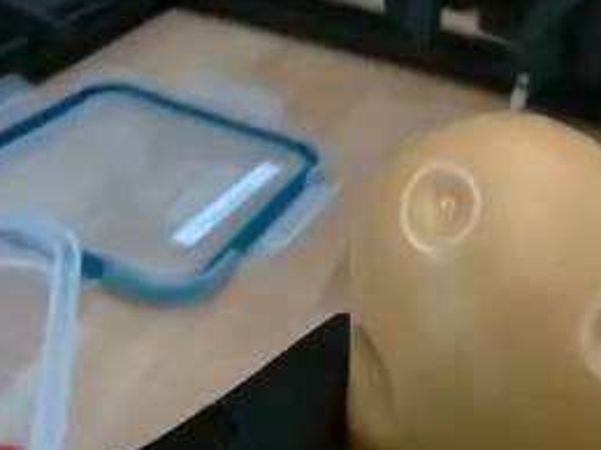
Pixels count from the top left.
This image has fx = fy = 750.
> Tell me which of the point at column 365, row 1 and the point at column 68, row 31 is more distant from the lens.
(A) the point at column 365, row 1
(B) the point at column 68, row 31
A
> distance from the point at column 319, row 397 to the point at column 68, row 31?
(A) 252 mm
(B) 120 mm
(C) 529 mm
C
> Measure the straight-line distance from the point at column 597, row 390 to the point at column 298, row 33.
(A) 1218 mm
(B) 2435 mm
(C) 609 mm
C
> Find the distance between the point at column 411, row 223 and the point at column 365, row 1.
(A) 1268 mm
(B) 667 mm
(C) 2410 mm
B
